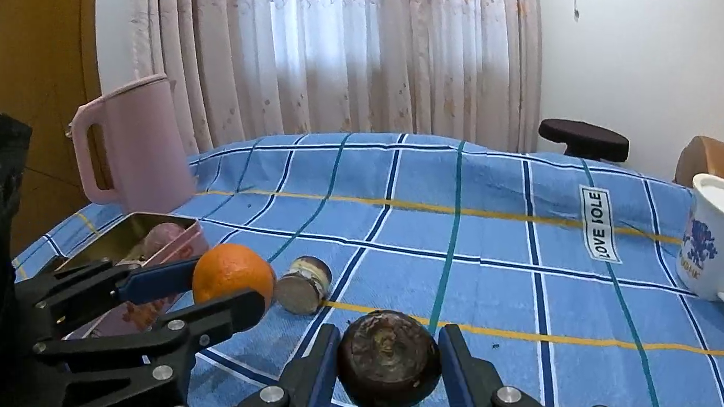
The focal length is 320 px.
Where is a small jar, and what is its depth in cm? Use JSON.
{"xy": [303, 290], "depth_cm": 21.4}
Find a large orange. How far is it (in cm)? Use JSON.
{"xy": [233, 274], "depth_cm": 14.2}
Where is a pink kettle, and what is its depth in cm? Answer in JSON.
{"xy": [132, 150], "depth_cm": 34.4}
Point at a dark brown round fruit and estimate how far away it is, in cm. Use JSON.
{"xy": [390, 360], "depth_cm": 10.6}
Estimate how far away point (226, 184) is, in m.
0.449
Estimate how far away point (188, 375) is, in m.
0.088
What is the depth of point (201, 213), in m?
0.386
